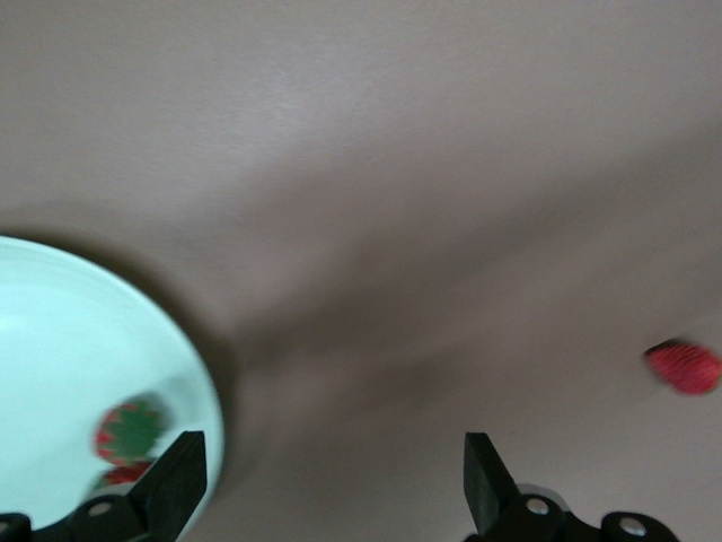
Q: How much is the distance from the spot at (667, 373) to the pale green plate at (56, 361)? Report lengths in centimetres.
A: Measured in 3D, the distance from the spot at (667, 373) to the pale green plate at (56, 361) is 34.8 cm.
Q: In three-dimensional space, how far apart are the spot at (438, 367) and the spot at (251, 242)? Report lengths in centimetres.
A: The spot at (251, 242) lies at a distance from the spot at (438, 367) of about 12.9 cm.
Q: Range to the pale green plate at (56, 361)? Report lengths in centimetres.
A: The image puts the pale green plate at (56, 361) at a depth of 22.7 cm.
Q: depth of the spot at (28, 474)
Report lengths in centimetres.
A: From the viewpoint of this photo, the spot at (28, 474) is 23.9 cm away.
